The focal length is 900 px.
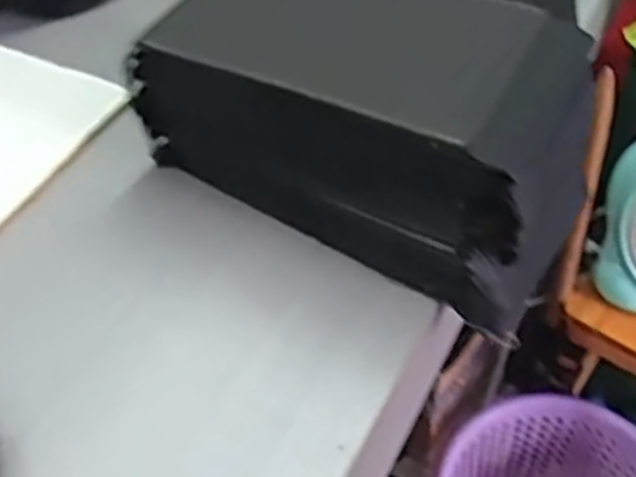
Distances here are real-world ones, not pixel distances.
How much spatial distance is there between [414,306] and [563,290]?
0.41 meters

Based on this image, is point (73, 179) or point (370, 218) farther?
point (73, 179)

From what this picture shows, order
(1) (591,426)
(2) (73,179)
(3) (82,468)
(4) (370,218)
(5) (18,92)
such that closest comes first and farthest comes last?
(3) (82,468) < (4) (370,218) < (2) (73,179) < (5) (18,92) < (1) (591,426)

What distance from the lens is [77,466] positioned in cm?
51.2

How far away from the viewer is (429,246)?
1.822 ft

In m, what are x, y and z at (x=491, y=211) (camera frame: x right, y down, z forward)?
(0.100, -0.016, 0.517)

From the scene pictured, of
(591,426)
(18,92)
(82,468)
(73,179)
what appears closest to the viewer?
(82,468)

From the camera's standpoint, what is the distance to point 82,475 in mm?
509

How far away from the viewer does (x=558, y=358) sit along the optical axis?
3.304 feet

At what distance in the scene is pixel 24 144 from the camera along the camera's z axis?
0.67 metres

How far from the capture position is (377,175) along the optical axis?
21.23 inches

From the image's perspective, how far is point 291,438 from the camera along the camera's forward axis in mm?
521

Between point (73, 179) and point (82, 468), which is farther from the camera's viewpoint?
point (73, 179)

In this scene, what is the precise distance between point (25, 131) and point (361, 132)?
0.961 ft

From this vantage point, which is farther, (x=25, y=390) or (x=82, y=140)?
(x=82, y=140)

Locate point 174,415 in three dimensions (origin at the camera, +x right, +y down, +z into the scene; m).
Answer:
(-0.084, 0.104, 0.535)

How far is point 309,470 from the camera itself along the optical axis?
507 millimetres

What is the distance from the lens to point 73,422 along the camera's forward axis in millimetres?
529

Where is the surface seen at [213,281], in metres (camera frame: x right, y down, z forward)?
(-0.068, 0.028, 0.588)

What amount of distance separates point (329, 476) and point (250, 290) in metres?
0.14

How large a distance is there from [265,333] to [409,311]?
0.310 ft

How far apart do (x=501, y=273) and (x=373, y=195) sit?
0.301ft

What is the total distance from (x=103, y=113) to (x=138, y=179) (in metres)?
0.09
